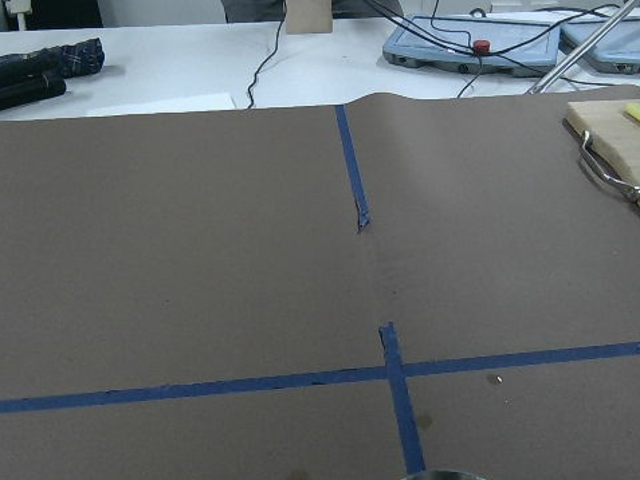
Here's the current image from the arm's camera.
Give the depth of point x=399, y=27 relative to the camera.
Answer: 116.2 centimeters
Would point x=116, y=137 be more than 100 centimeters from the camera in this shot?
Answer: no
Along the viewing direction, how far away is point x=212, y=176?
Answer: 57.6 centimeters
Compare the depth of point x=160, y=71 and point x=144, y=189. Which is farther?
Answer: point x=160, y=71
